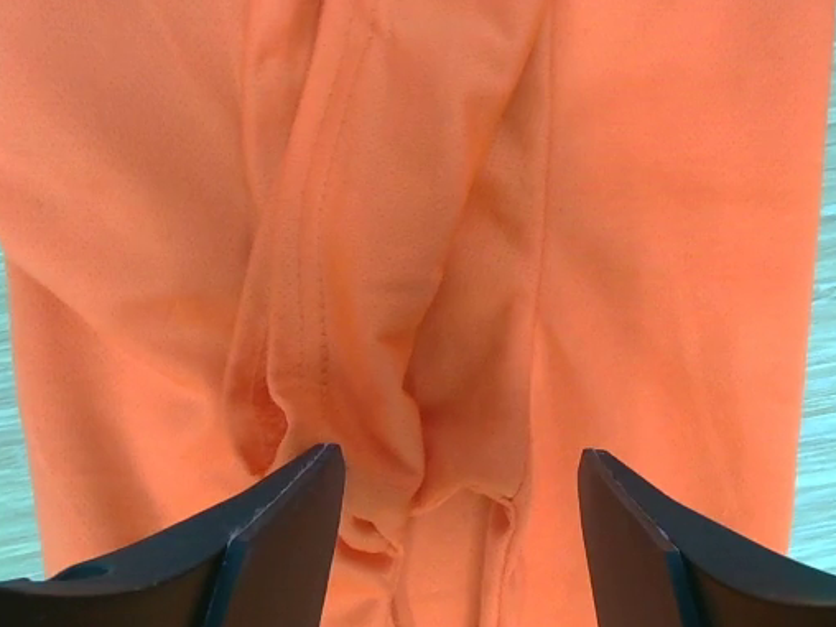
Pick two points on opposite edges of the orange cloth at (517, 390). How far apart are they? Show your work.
Real span ≈ 22.6 cm
Edge pixels: (20, 390), (800, 390)
Span in pixels = 800 − 20 = 780 px
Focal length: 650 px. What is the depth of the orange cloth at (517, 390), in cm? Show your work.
Depth = focal length × real span ÷ span in pixels = 650 × 22.6 ÷ 780 = 18.8 cm
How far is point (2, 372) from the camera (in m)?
0.183
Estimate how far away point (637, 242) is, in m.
0.186
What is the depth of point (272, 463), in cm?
17.6
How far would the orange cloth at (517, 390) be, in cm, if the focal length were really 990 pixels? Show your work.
Depth = focal length × real span ÷ span in pixels = 990 × 22.6 ÷ 780 = 28.7 cm
